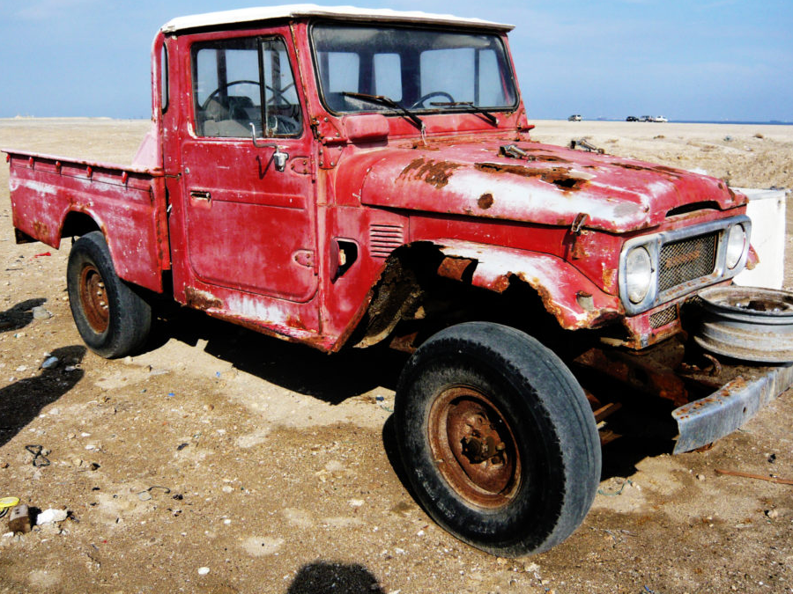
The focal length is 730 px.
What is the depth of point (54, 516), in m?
2.767
